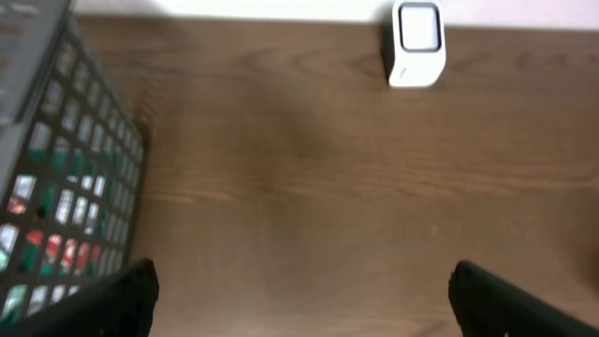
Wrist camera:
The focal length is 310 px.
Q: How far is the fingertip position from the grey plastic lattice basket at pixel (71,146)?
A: I estimate 245 mm.
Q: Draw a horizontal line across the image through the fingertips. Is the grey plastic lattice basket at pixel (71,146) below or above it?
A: The grey plastic lattice basket at pixel (71,146) appears above the fingertips in the image.
